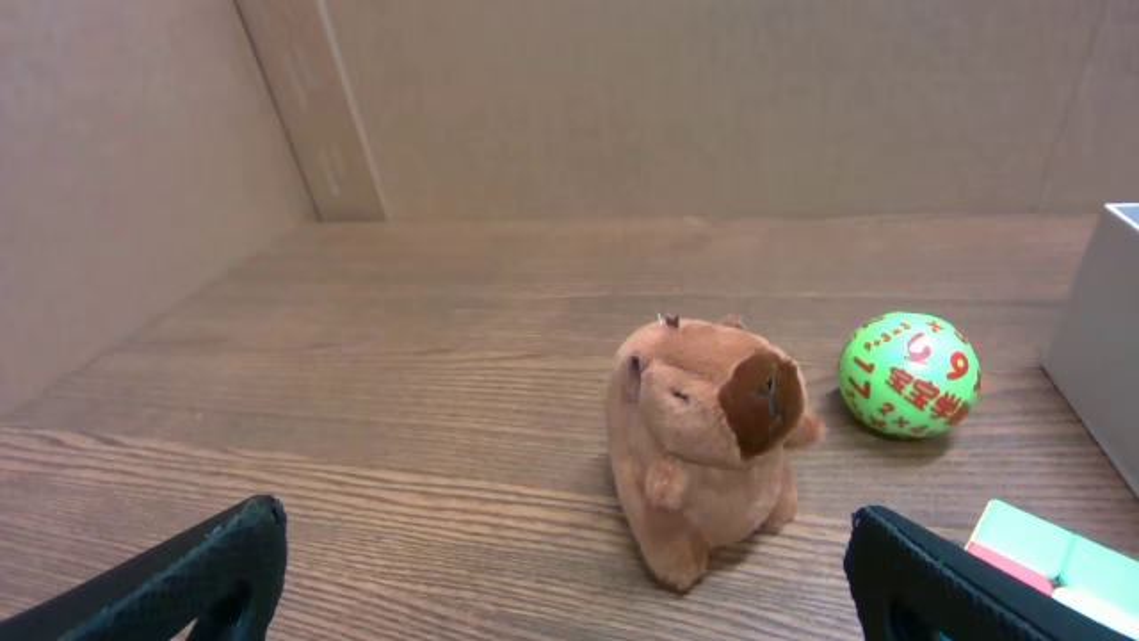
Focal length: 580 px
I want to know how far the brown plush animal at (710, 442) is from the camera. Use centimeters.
About 21.4 centimeters
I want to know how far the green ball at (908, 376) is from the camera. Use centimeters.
About 27.8 centimeters
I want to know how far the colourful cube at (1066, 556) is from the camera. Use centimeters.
About 19.5 centimeters
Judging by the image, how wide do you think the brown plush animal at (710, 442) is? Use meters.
About 0.091 meters
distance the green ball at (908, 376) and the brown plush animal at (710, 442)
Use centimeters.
About 12.9 centimeters
